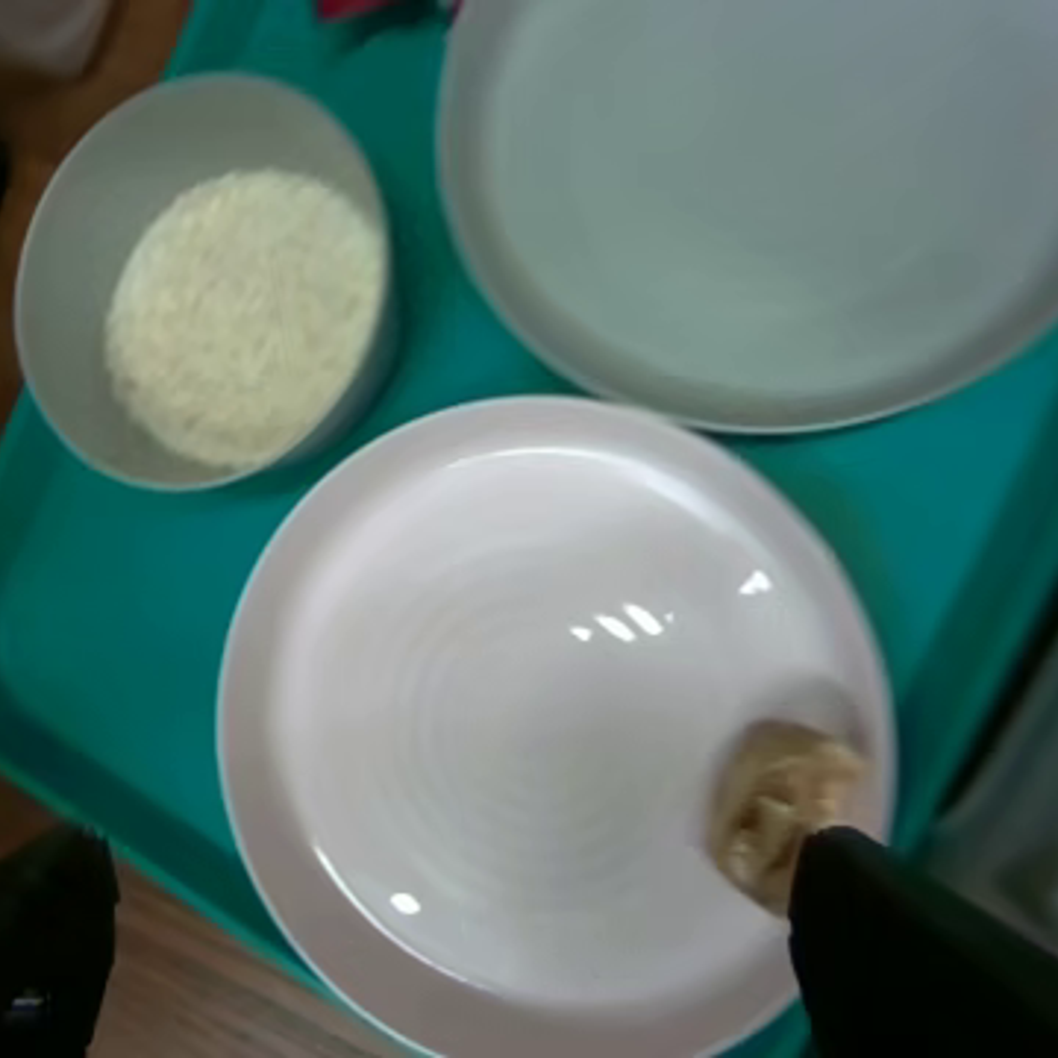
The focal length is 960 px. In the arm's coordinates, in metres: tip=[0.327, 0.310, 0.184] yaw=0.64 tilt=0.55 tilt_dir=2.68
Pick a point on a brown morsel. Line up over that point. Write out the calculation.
Brown morsel: pixel (786, 809)
Where the gripper would land: (624, 686)
Offset right in the picture ≈ 0.043 m
Offset up in the picture ≈ -0.028 m
Picture right, in the arm's axes = (cos(yaw), sin(yaw)) = (cos(0.64), sin(0.64)) = (0.802, 0.597)
Picture up, in the arm's axes = (-sin(yaw), cos(yaw)) = (-0.597, 0.802)
Move = offset right × picture right + offset up × picture up = 0.043 × (0.802, 0.597) + (-0.028) × (-0.597, 0.802) = (0.051, 0.003) m
Target = tip + move = (0.327, 0.310) + (0.051, 0.003) = (0.378, 0.313) m
Distance to move = √(0.051² + 0.003²) = 0.051 m
Lined up to begin with (within 0.02 m)? 0.051 ≥ 0.02, so no
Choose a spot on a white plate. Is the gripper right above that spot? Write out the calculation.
White plate: pixel (521, 706)
Where the gripper would land: (624, 686)
Offset right in the picture ≈ -0.030 m
Offset up in the picture ≈ -0.007 m
Picture right, in the arm's axes = (cos(yaw), sin(yaw)) = (cos(0.64), sin(0.64)) = (0.802, 0.597)
Picture up, in the arm's axes = (-sin(yaw), cos(yaw)) = (-0.597, 0.802)
Move = offset right × picture right + offset up × picture up = -0.030 × (0.802, 0.597) + (-0.007) × (-0.597, 0.802) = (-0.020, -0.024) m
Target = tip + move = (0.327, 0.310) + (-0.020, -0.024) = (0.307, 0.286) m
Distance to move = √((-0.020)² + (-0.024)²) = 0.031 m
Lined up (within 0.02 m)? 0.031 ≥ 0.02, so no
